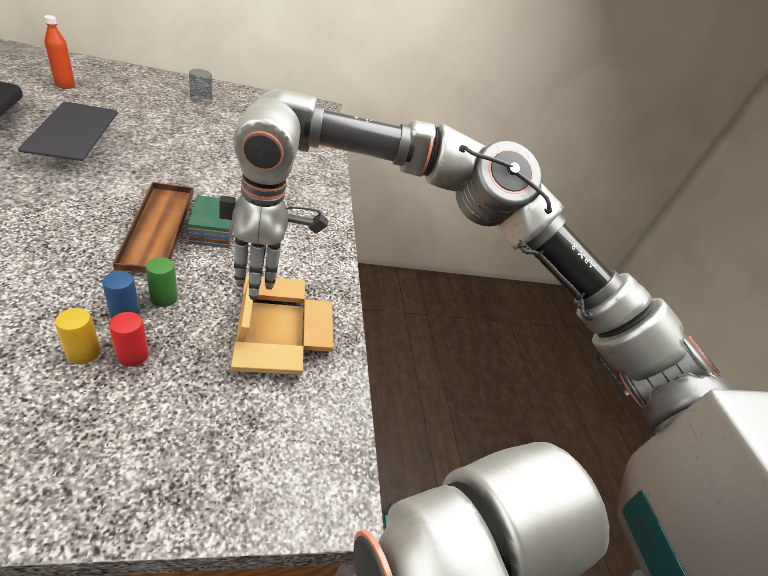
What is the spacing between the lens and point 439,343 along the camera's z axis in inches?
97.89

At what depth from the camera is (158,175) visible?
4.100 ft

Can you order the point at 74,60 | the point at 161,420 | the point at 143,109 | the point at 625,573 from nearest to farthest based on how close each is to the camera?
1. the point at 161,420
2. the point at 143,109
3. the point at 74,60
4. the point at 625,573

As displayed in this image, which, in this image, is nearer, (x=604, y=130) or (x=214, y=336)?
(x=214, y=336)

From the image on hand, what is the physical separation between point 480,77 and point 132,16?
1466 millimetres

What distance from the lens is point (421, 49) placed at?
2.01 m

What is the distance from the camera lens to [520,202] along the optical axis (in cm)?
63.5

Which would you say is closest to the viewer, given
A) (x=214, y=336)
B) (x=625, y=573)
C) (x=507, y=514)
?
(x=507, y=514)

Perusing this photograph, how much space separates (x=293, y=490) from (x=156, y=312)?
454 millimetres

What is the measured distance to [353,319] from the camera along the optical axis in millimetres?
1032

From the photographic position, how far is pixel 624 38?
2.06 metres

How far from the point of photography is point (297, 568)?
813mm

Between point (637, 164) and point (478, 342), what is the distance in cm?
131.2

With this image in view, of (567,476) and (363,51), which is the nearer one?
(567,476)

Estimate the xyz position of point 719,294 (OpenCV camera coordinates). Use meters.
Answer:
(1.739, 0.034, 2.389)

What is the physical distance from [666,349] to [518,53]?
6.046 feet

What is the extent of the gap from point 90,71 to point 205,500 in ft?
5.17

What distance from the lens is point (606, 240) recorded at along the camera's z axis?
2.91 metres

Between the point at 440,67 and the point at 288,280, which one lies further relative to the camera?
the point at 440,67

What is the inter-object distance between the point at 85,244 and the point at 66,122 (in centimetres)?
43.3

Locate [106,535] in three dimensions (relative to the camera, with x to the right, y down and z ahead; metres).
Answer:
(-0.381, 0.340, 0.633)

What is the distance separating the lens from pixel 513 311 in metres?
2.83

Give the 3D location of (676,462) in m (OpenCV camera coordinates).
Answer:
(0.367, 0.219, 0.578)
